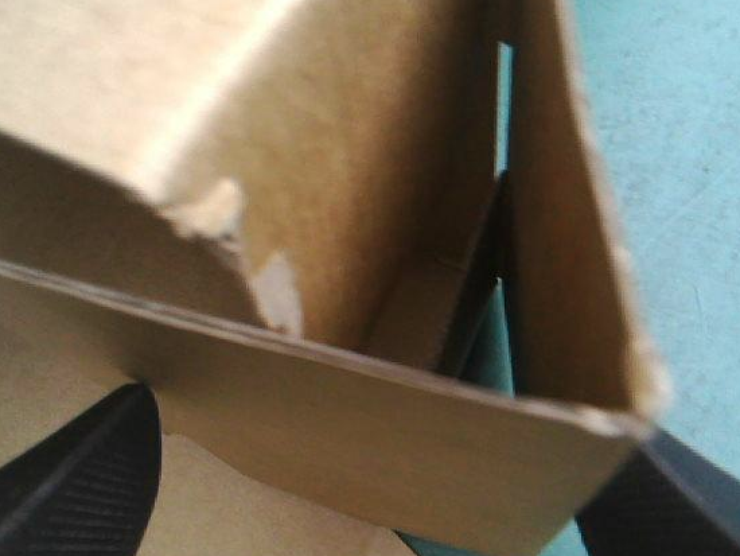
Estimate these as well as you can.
What's the depth to the spot at [703, 327], in millimetres? -> 249 millimetres
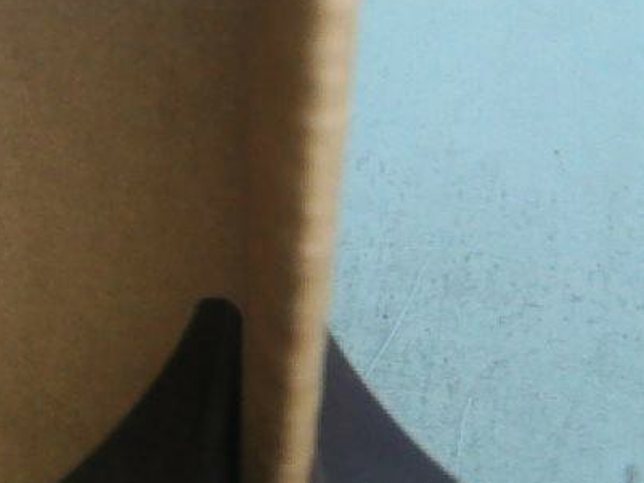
What's the depth to the spot at [524, 418], in millimetres? -> 366 millimetres
